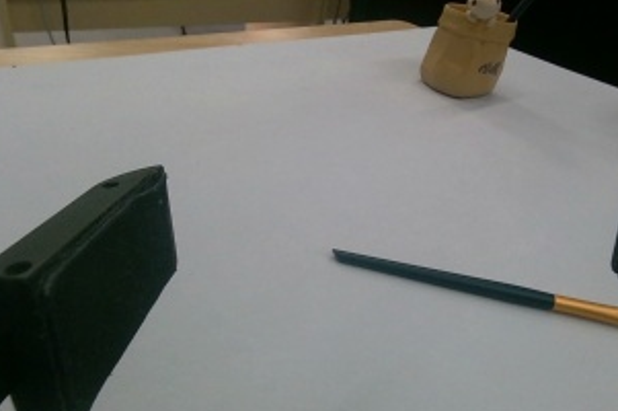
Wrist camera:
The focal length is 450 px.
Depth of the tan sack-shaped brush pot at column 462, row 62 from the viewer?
42.6 centimetres.
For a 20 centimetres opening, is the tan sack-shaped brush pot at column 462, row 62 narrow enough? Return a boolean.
True
